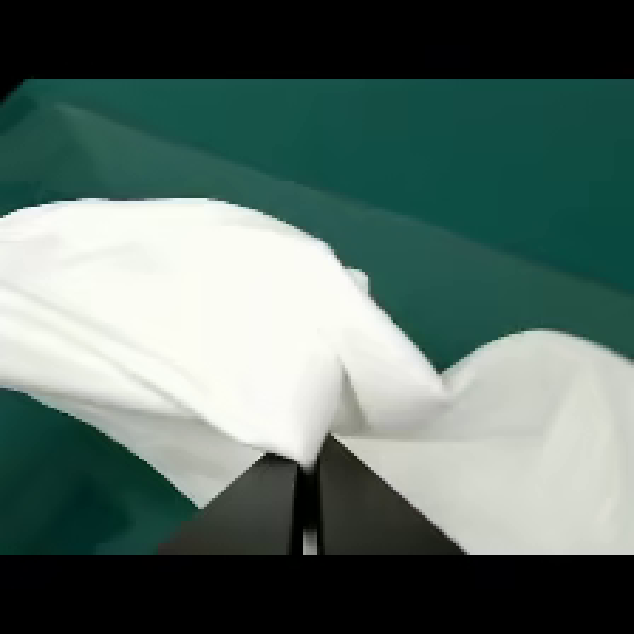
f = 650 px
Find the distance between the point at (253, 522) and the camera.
around 11.4 cm
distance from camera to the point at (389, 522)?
around 11.3 cm
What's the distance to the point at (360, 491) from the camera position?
around 12.6 cm
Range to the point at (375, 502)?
around 12.1 cm
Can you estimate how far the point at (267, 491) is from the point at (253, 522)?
around 1.4 cm
